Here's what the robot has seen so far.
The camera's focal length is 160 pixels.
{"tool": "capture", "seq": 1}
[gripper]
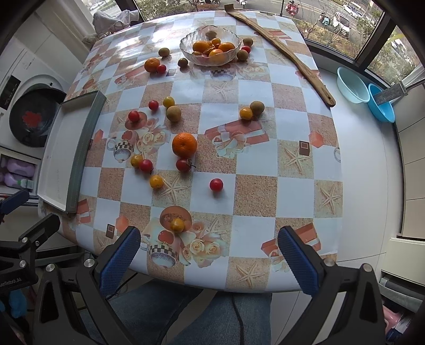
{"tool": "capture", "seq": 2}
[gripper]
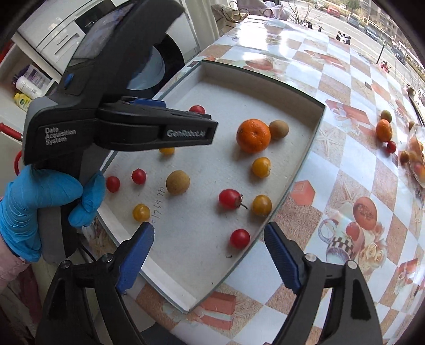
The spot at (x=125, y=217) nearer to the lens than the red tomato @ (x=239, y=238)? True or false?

False.

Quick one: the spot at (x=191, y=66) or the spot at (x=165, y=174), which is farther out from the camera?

The spot at (x=191, y=66).

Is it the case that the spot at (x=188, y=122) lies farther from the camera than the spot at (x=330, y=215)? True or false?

False.

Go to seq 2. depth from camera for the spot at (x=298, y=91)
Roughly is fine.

~17 cm.

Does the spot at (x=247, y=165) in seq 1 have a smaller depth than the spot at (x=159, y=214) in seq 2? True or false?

False.

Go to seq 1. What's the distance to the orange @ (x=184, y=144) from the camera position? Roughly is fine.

~23 cm.

